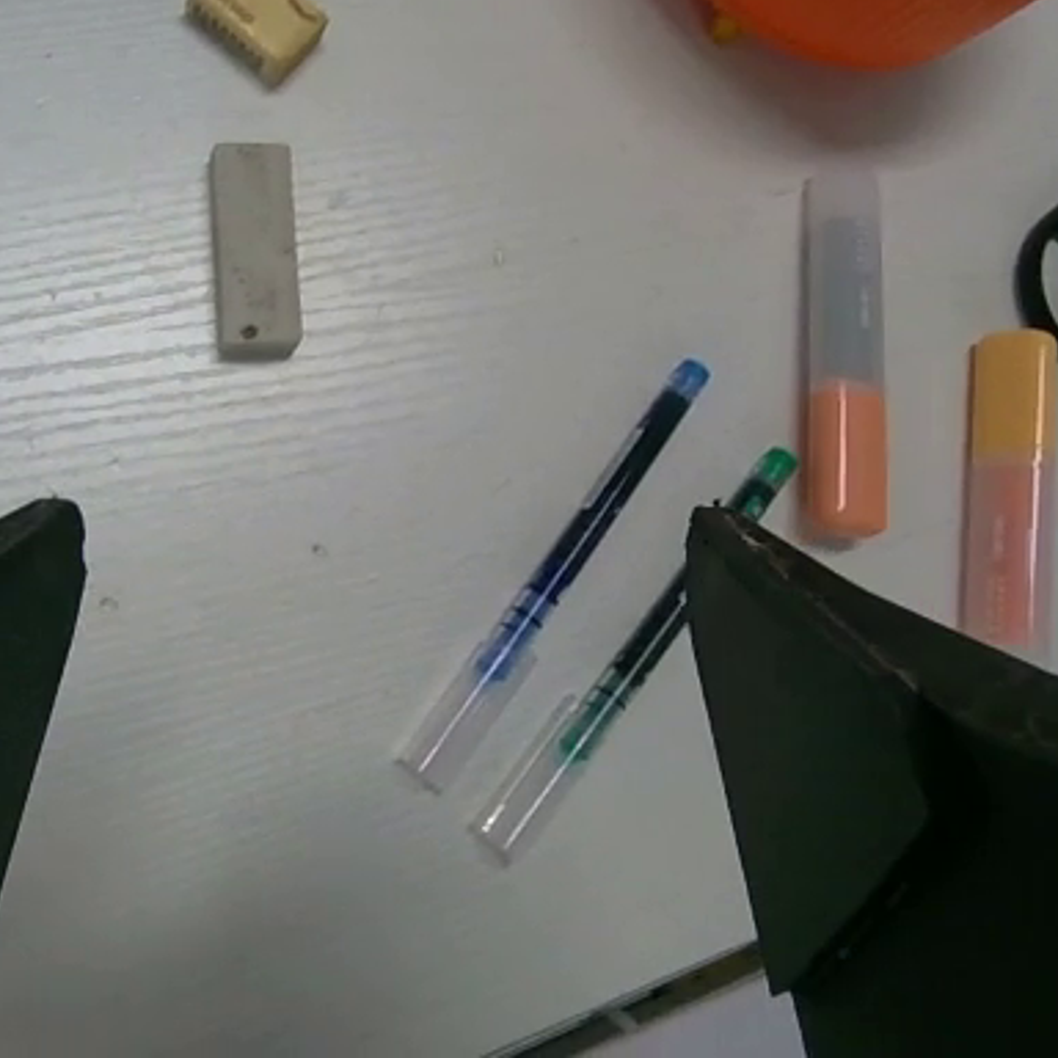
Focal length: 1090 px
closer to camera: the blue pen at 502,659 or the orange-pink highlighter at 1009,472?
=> The blue pen, it seems.
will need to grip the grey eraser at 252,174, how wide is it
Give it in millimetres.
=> It measures about 21 mm.
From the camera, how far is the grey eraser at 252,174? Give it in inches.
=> About 11.1 in.
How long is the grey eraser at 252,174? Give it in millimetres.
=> Estimated 56 mm.
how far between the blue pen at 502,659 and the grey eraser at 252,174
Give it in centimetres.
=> Roughly 14.3 cm.
